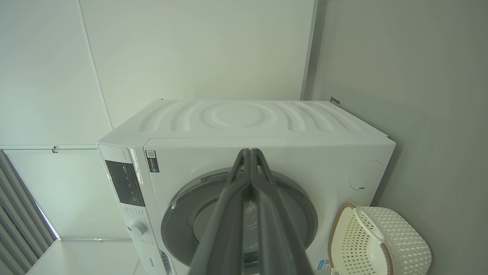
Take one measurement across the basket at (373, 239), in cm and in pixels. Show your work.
Actual size ≈ 26.2 cm
Edges: (329, 239), (423, 239)
Size in pixels = 423 - 329 = 94 px
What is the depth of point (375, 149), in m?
0.516
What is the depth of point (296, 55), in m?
1.005
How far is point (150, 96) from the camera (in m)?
1.063
